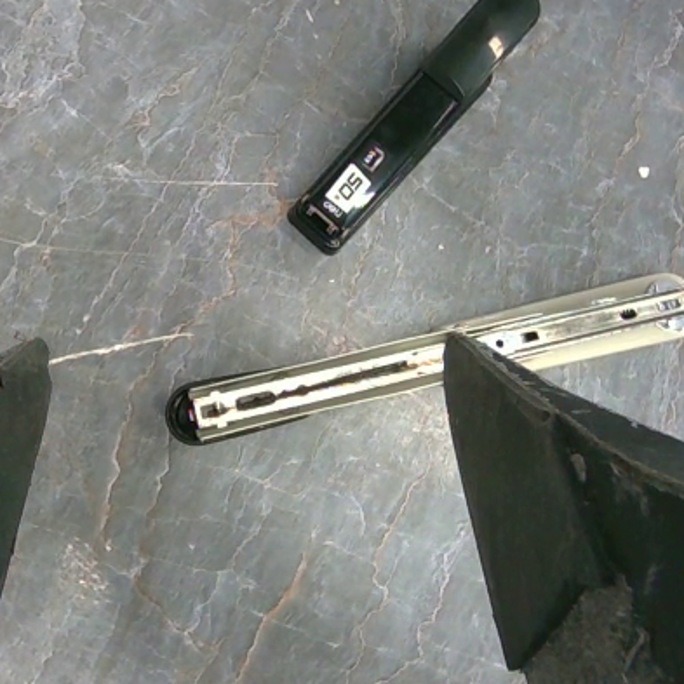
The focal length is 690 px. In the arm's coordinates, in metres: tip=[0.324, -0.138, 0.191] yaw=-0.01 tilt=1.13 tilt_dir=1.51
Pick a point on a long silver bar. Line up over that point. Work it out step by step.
Long silver bar: pixel (648, 310)
Going straight down, the gripper lands at: (209, 405)
Error right in the picture ~ 0.218 m
Error up in the picture ~ 0.047 m
Picture right, in the arm's axes = (cos(yaw), sin(yaw)) = (cos(-0.01), sin(-0.01)) = (1.000, -0.010)
Picture up, in the arm's axes = (-sin(yaw), cos(yaw)) = (0.010, 1.000)
Move = error right * picture right + error up * picture up = 0.218 * (1.000, -0.010) + 0.047 * (0.010, 1.000) = (0.218, 0.045) m
Goal = tip + move = (0.324, -0.138) + (0.218, 0.045) = (0.542, -0.093) m
Distance to move = sqrt(0.218**2 + 0.045**2) = 0.223 m
Lined up already (within 0.02 m)? 0.223 >= 0.02, so no
